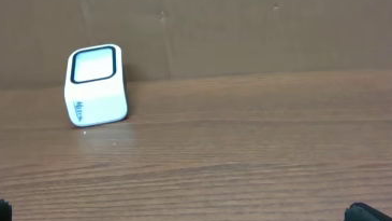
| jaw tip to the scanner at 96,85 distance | 17.3 inches |
